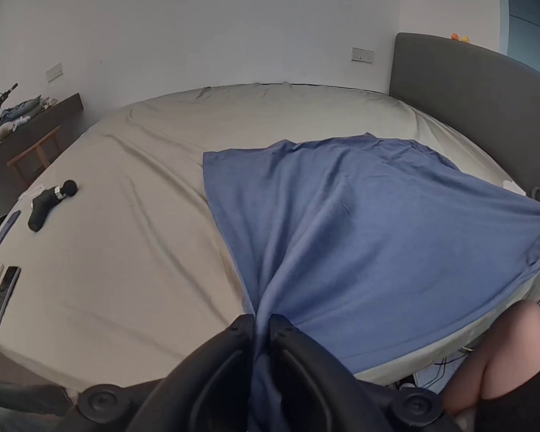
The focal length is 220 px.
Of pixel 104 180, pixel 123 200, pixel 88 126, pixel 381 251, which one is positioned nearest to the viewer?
pixel 381 251

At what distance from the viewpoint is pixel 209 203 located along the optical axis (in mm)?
334

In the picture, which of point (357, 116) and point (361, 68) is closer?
point (357, 116)

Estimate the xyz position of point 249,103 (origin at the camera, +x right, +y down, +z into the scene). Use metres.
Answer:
(-0.089, -0.500, 0.875)

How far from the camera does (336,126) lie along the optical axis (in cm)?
66.7

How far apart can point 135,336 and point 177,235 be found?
16.6 cm

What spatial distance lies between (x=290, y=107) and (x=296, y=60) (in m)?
0.661

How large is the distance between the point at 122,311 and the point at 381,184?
0.460 metres

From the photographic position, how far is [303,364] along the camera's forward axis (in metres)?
0.067

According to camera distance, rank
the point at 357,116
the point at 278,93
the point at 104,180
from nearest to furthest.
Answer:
the point at 104,180, the point at 357,116, the point at 278,93

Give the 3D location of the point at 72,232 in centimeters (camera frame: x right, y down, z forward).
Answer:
(-41.0, 3.0, 32.5)

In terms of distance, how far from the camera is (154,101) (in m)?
1.079

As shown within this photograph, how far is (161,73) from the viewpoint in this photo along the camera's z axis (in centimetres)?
107.1

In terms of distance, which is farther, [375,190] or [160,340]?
[375,190]

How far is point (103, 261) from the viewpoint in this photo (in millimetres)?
280

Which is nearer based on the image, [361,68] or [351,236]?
[351,236]

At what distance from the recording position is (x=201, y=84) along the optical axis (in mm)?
1181

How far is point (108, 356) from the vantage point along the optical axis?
0.581 ft

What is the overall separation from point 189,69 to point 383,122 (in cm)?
115.2

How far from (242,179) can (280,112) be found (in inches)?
20.15

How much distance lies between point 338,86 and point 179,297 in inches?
62.27

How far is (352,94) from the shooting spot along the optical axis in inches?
43.32

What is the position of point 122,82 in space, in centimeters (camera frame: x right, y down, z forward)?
(-96.5, -90.4, 103.5)
